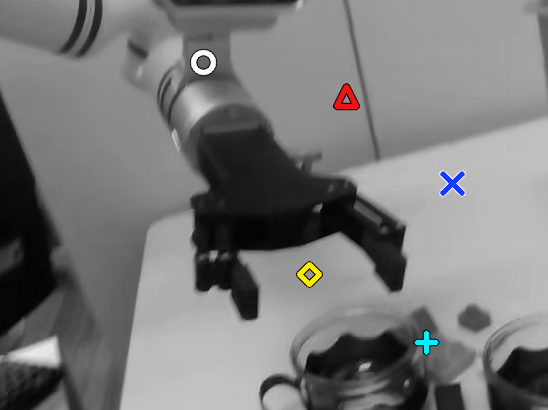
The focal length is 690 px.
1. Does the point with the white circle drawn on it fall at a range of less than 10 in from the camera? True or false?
False.
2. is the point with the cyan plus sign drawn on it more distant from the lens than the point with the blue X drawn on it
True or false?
False.
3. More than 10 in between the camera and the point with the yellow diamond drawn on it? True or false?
True.
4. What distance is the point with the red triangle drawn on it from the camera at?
Depth: 33.5 in.
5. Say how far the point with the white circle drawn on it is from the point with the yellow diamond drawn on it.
8.1 in
